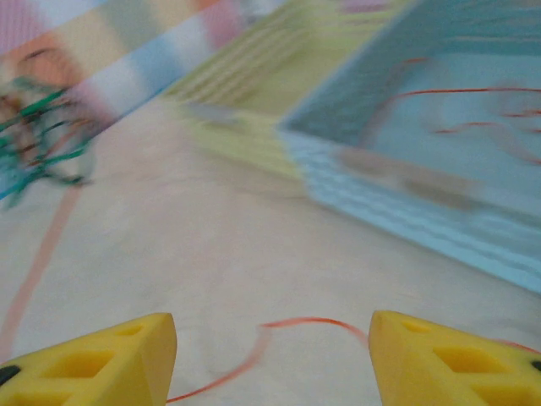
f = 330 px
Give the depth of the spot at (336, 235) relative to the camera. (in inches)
Somewhere near 10.7 in.

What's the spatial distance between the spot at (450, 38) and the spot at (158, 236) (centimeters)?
I get 39.6 cm.

